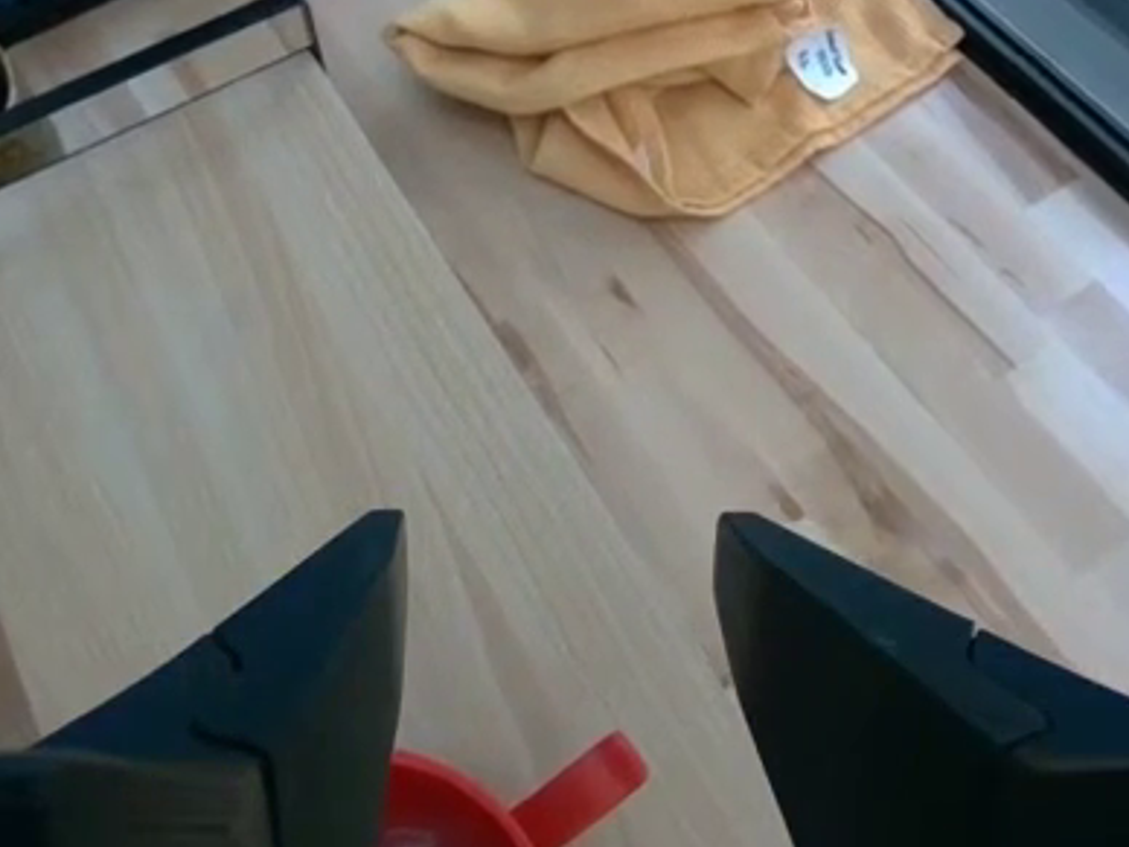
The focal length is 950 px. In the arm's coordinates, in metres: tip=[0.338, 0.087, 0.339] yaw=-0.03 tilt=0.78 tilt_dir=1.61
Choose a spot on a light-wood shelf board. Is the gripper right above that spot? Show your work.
Light-wood shelf board: pixel (240, 452)
Going straight down, the gripper lands at: (579, 716)
Gap right in the image ≈ -0.118 m
Gap up in the image ≈ 0.091 m
Image right, in the arm's axes = (cos(yaw), sin(yaw)) = (cos(-0.03), sin(-0.03)) = (1.000, -0.030)
Image up, in the arm's axes = (-sin(yaw), cos(yaw)) = (0.030, 1.000)
Move = gap right · image right + gap up · image up = -0.118 · (1.000, -0.030) + 0.091 · (0.030, 1.000) = (-0.115, 0.095) m
Target = tip + move = (0.338, 0.087) + (-0.115, 0.095) = (0.223, 0.182) m
Distance to move = √((-0.115)² + 0.095²) = 0.149 m
Lined up (within 0.02 m)? 0.149 ≥ 0.02, so no
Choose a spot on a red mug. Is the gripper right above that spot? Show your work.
Red mug: pixel (475, 845)
Going straight down, the gripper lands at: (579, 716)
Gap right in the image ≈ -0.025 m
Gap up in the image ≈ -0.035 m
Image right, in the arm's axes = (cos(yaw), sin(yaw)) = (cos(-0.03), sin(-0.03)) = (1.000, -0.030)
Image up, in the arm's axes = (-sin(yaw), cos(yaw)) = (0.030, 1.000)
Move = gap right · image right + gap up · image up = -0.025 · (1.000, -0.030) + (-0.035) · (0.030, 1.000) = (-0.026, -0.034) m
Target = tip + move = (0.338, 0.087) + (-0.026, -0.034) = (0.312, 0.053) m
Distance to move = √((-0.026)² + (-0.034)²) = 0.043 m
Lined up (within 0.02 m)? 0.043 ≥ 0.02, so no
